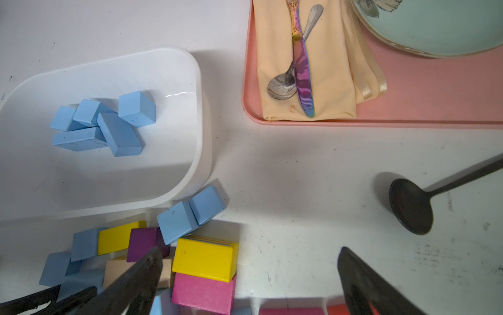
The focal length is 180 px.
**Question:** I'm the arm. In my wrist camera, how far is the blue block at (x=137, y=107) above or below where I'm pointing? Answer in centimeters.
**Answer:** 4.0 cm up

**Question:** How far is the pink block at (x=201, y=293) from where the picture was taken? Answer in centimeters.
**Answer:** ~17.0 cm

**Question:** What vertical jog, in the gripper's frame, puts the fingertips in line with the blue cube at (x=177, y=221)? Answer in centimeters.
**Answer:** 4.7 cm down

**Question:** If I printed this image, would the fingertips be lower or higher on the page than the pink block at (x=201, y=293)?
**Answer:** higher

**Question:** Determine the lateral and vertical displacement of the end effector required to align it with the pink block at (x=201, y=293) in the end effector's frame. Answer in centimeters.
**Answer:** 4.7 cm to the left / 9.9 cm down

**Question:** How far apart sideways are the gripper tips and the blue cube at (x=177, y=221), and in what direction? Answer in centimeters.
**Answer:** 7.5 cm to the left

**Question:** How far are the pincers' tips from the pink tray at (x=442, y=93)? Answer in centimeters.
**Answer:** ~27.9 cm

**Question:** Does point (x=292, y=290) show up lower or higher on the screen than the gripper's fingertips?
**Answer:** lower

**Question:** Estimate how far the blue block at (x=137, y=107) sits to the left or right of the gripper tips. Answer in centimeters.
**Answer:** 14.3 cm to the left

